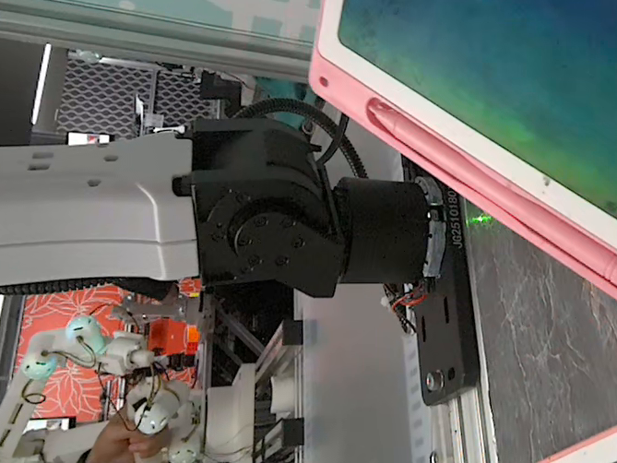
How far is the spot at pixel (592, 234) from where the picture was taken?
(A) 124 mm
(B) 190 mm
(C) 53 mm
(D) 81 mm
(B) 190 mm

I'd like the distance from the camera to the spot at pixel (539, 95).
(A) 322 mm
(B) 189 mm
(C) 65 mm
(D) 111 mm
(B) 189 mm

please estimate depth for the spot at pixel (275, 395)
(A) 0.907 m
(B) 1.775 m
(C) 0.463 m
(A) 0.907 m

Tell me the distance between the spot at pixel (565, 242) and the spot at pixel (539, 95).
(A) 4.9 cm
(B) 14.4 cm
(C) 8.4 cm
(A) 4.9 cm

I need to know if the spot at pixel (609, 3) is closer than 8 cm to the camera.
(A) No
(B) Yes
(A) No

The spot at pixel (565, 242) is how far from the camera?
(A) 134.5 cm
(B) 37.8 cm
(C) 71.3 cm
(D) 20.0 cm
(D) 20.0 cm

